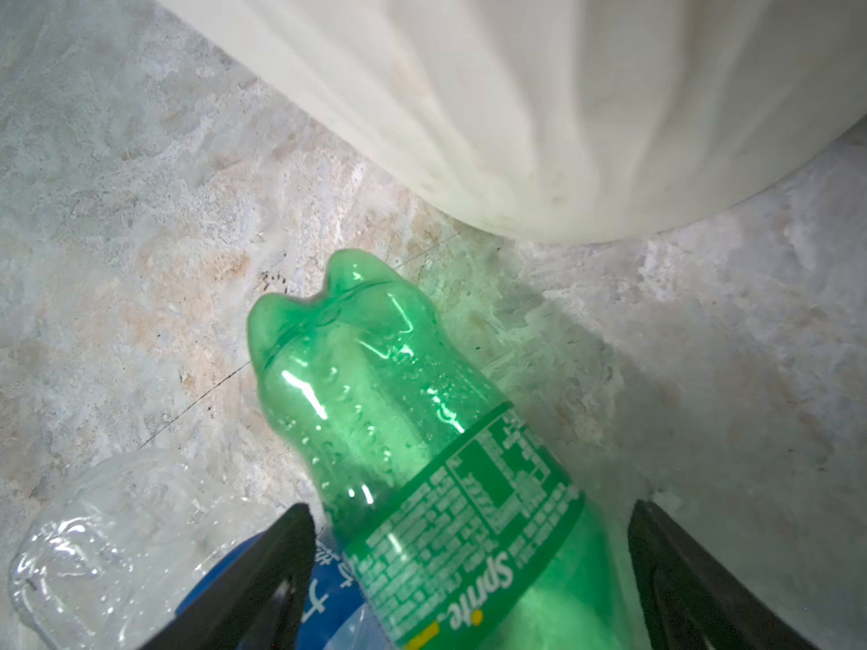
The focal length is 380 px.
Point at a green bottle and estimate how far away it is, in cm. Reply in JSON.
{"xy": [471, 532], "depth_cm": 7.9}
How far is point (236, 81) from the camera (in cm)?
21.5
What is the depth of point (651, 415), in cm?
12.4
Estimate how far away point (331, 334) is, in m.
0.10
